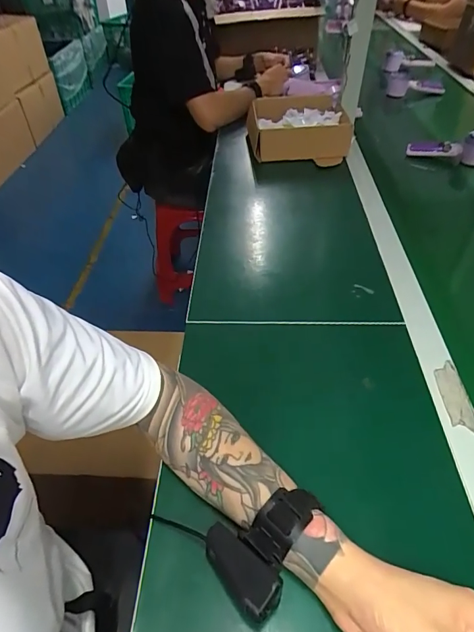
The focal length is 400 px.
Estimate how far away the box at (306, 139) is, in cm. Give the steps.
Edge pixels: (247, 129), (353, 129)
Actual span ≈ 25.5 cm
Apparent span = 353 - 247 = 106 px
Distance from the camera = focal length * actual span / apparent span = 400 * 25.5 / 106 = 96.2 cm
